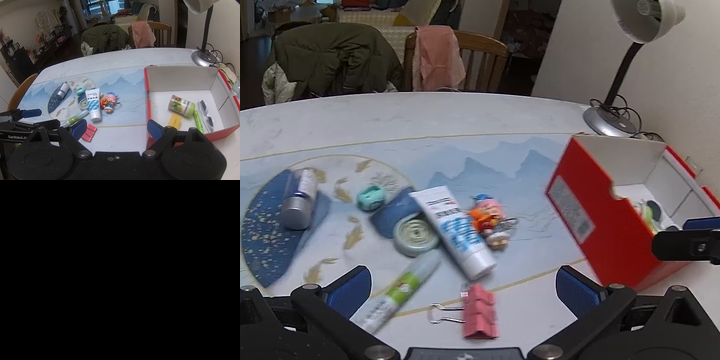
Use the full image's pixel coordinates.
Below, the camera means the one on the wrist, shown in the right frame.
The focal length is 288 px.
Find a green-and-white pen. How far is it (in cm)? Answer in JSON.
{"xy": [402, 290], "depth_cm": 26.3}
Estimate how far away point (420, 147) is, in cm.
45.9
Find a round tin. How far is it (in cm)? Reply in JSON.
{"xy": [416, 235], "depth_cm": 31.8}
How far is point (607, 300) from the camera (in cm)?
8.2
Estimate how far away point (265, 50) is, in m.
2.61
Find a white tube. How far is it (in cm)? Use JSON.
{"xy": [454, 230], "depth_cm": 30.4}
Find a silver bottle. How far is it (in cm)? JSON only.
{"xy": [301, 199], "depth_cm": 29.1}
